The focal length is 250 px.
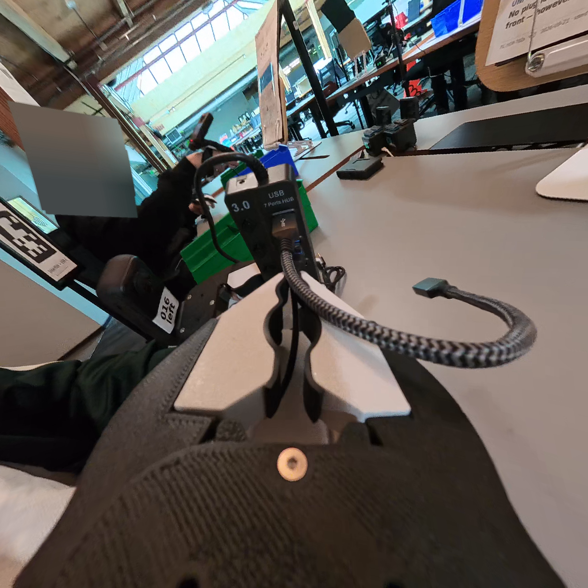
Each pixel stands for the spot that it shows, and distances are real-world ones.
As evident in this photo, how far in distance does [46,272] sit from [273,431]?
804mm

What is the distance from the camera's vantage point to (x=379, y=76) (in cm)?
206.0

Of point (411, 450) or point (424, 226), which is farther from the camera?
point (424, 226)

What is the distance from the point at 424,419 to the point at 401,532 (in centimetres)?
2.7

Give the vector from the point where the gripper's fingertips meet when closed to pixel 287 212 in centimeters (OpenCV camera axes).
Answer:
(-0.4, -3.7, 0.5)

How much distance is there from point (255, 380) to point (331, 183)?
2.365 ft

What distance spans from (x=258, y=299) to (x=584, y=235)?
1.042 feet

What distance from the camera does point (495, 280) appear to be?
0.245 m

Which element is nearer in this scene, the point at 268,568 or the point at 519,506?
the point at 268,568

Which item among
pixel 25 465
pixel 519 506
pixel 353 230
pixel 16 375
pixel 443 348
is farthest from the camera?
pixel 353 230

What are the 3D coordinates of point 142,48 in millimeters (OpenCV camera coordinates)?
(-2767, -4482, 4499)

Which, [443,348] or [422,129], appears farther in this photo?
[422,129]

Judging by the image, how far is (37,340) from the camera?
3.175 meters

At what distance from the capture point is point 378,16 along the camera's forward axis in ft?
12.315

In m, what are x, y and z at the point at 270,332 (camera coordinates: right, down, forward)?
(-0.009, 0.015, 0.097)

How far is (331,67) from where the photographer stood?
3932 millimetres

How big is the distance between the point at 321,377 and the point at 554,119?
56.8 centimetres

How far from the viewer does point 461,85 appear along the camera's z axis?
1872 millimetres

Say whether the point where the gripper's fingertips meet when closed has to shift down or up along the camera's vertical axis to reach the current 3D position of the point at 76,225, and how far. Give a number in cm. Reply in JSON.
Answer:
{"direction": "up", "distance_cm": 22.1}

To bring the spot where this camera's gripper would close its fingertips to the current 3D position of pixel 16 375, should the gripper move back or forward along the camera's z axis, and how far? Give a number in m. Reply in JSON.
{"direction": "forward", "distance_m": 0.156}

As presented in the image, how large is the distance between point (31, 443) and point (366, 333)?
14.87 inches

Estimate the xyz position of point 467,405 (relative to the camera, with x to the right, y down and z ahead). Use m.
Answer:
(0.132, 0.085, 0.188)

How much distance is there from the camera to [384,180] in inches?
21.00

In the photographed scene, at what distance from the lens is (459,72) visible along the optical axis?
1.820 meters

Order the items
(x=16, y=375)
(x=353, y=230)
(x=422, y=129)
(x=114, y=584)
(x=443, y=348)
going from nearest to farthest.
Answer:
(x=114, y=584) < (x=443, y=348) < (x=16, y=375) < (x=353, y=230) < (x=422, y=129)

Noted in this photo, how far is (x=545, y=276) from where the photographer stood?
0.733 feet

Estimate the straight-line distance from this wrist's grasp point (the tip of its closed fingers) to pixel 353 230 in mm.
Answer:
338
